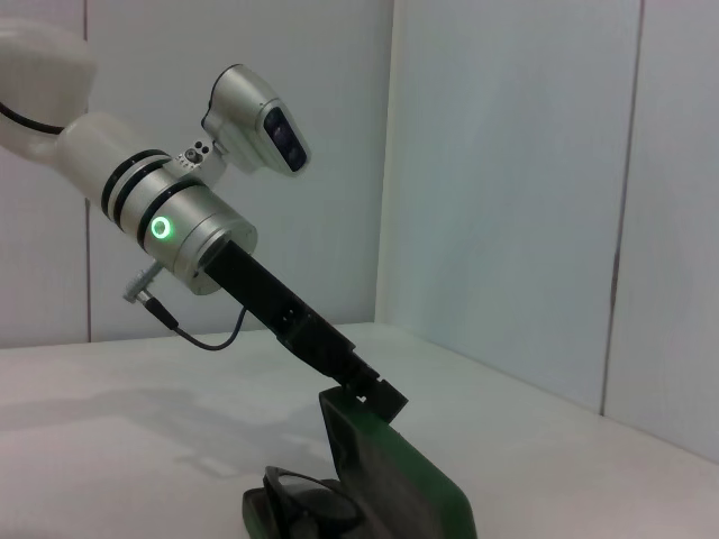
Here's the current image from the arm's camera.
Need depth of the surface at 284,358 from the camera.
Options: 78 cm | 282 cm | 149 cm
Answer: 78 cm
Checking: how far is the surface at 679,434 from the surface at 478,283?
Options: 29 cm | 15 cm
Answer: 29 cm
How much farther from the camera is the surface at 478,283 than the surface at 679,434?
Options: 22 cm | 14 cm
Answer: 22 cm
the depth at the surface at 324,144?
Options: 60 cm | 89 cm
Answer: 89 cm
